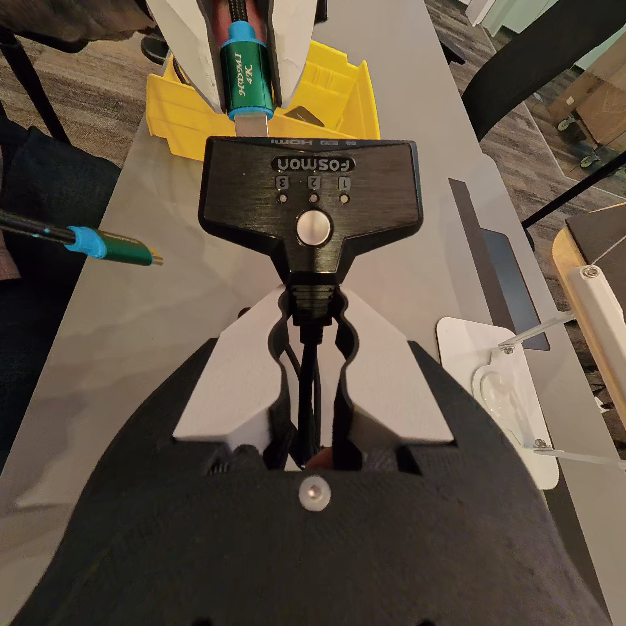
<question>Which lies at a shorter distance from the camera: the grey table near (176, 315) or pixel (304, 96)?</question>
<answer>The grey table near (176, 315) is nearer.</answer>
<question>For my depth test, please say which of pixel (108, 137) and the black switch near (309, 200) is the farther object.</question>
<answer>Pixel (108, 137) is farther.</answer>
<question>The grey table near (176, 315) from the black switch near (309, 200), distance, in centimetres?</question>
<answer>I'd say 23.7 centimetres.</answer>
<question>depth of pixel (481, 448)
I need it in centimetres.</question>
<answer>About 6.1 centimetres.</answer>
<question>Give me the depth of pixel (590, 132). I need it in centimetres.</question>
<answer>Somewhere near 264.8 centimetres.</answer>
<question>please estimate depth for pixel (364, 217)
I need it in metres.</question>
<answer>I'd say 0.115 metres.</answer>
